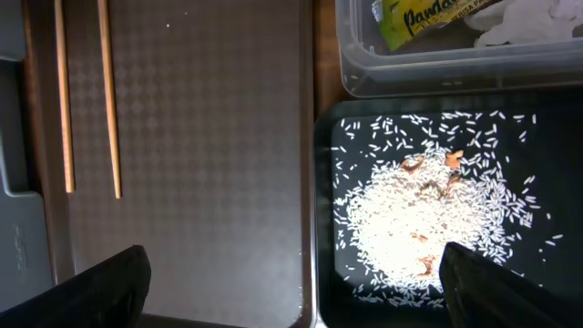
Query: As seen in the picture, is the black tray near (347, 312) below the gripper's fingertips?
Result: Yes.
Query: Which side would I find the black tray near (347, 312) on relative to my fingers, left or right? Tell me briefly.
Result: Right, as far as I can tell.
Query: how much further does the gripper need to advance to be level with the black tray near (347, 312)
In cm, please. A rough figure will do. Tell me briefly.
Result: 11 centimeters.
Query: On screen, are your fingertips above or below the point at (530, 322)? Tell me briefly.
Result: The fingertips appear above the point at (530, 322) in the image.
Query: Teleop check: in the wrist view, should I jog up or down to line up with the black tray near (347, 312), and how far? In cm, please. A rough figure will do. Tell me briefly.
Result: Just 16 centimeters down.
